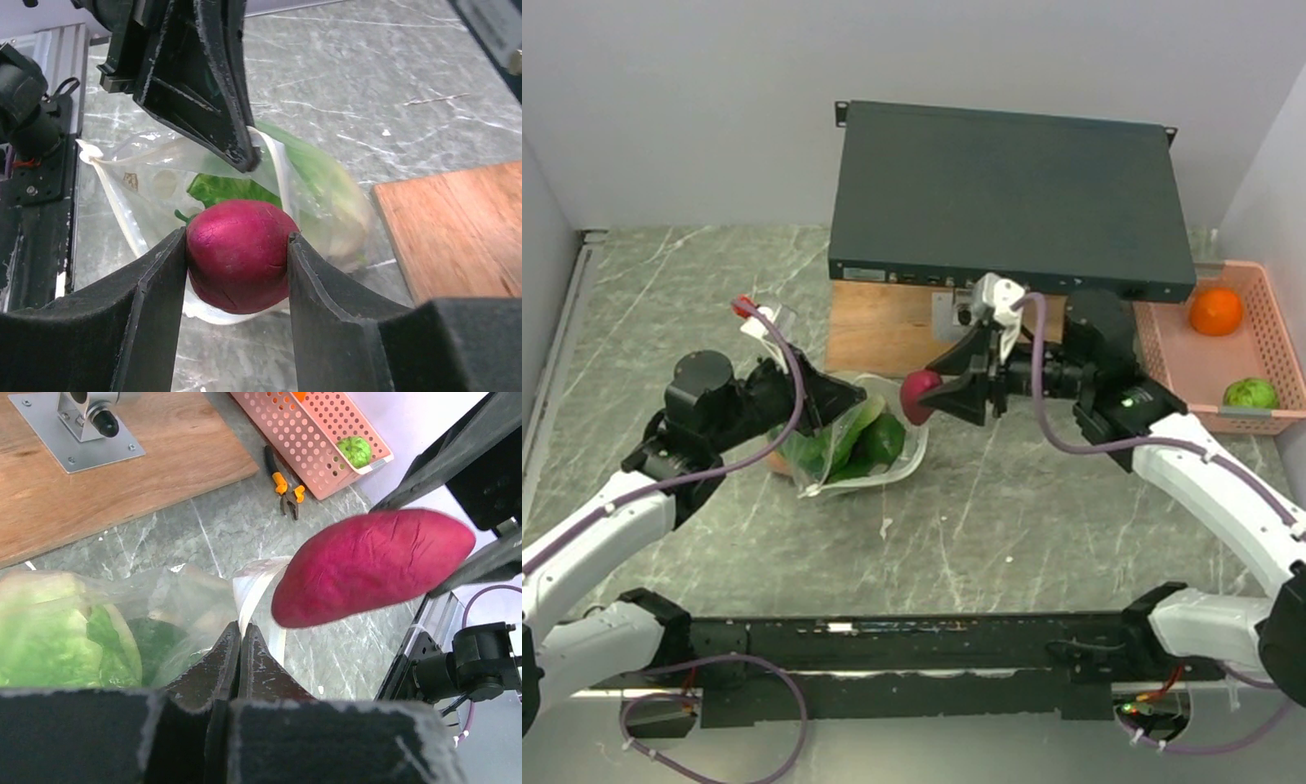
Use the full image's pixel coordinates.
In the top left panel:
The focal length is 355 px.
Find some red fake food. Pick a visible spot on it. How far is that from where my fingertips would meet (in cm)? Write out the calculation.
Where the fingertips would meet: pixel (237, 239), depth ≈ 14.9 cm
Red fake food: pixel (238, 274), depth ≈ 12.9 cm
Ahead = object depth - fingertip depth = 12.9 - 14.9 = -2.0 cm
Right of the fingertips ≈ 0.1 cm
Down from the fingertips ≈ 1.0 cm
Total distance = √(ahead² + right² + down²) = √((-2.0)² + 0.1² + 1.0²) = 2.2 cm
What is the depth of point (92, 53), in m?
0.629
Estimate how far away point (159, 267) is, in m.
0.100
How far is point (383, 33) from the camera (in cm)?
61.6
